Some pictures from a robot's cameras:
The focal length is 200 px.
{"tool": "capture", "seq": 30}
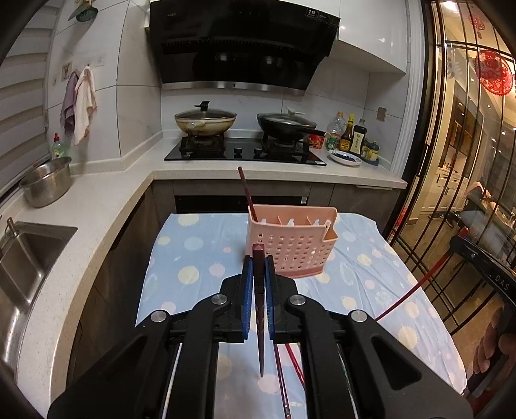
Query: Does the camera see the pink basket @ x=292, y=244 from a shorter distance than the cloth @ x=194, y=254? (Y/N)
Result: Y.
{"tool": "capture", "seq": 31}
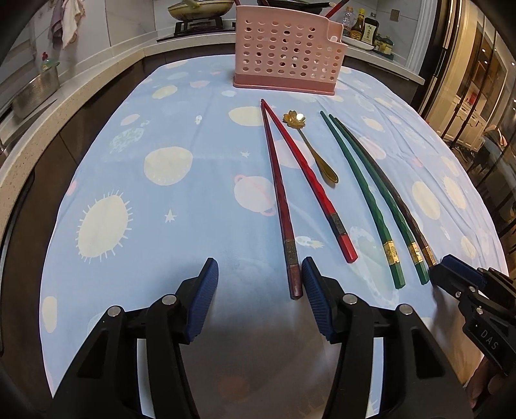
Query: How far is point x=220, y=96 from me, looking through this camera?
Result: 25.6 cm.
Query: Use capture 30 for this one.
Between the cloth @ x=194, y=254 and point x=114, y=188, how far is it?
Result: 39.8 cm.
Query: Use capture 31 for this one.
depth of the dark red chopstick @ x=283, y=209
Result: 14.9 cm.
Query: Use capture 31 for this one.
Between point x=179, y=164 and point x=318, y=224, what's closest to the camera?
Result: Point x=318, y=224.
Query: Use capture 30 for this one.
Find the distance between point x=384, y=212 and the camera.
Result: 103.5 cm.
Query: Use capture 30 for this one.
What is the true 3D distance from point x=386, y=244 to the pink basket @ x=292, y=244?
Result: 40.1 cm.
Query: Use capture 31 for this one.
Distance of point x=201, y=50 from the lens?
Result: 52.4 cm.
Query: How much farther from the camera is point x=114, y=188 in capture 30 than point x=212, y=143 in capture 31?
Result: 35.6 cm.
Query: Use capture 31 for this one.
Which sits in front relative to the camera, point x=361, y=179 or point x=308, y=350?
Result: Point x=308, y=350.
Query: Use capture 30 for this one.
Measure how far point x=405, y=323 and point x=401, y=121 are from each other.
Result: 112.3 cm.
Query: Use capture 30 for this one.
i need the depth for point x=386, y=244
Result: 54.1 cm.
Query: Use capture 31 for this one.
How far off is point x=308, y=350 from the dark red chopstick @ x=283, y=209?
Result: 10.1 cm.
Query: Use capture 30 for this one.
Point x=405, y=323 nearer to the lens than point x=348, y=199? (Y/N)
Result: Y.
